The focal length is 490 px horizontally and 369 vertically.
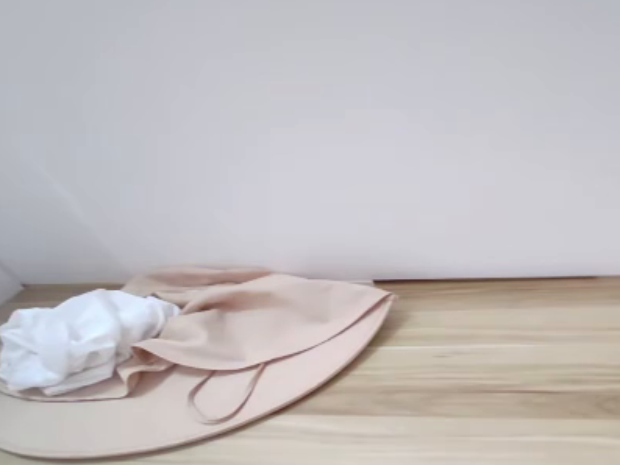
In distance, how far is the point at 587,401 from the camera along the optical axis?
0.27 meters

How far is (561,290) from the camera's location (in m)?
0.40

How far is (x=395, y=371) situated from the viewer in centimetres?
35.5

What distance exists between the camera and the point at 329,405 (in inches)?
13.30

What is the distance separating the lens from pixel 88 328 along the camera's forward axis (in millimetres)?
442

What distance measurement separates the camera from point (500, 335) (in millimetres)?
364

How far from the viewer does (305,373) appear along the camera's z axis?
14.88 inches

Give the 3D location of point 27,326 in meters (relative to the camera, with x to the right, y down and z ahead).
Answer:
(-0.223, 0.106, 0.447)

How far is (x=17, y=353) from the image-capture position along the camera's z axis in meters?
0.47

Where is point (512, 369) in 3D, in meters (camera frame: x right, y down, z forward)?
(0.146, 0.127, 0.322)

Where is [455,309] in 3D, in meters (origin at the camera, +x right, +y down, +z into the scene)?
(0.125, 0.085, 0.411)

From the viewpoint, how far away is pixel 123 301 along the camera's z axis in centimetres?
48.7
